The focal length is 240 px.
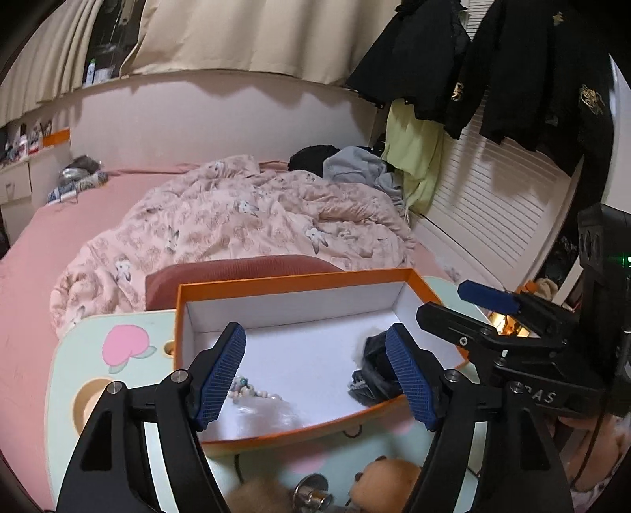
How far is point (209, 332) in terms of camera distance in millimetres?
204

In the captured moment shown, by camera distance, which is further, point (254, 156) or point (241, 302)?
point (254, 156)

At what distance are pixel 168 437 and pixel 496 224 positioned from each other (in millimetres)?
934

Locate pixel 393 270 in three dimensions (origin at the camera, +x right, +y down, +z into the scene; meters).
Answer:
(0.081, 0.005, 0.247)

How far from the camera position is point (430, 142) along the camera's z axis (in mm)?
842

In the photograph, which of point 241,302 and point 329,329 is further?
point 329,329

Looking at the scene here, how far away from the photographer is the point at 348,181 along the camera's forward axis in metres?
1.123

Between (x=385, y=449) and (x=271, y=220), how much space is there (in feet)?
1.779

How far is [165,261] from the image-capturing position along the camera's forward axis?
45.4 cm

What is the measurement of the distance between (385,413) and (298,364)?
0.090m

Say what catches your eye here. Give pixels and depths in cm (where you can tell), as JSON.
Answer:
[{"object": "brown plush toy", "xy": [389, 478]}, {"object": "orange box", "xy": [276, 285], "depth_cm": 20.3}, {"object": "small beaded trinket", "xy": [247, 388], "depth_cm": 17.7}]

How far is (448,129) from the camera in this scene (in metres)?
0.618

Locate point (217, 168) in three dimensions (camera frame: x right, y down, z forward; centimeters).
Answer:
(-41.4, -40.6, 89.5)

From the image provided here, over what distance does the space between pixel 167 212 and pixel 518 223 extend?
1043 mm

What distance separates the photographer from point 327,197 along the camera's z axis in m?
0.961

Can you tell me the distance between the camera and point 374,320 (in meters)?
0.275

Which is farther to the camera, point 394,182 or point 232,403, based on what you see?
point 394,182

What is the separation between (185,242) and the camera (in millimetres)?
491
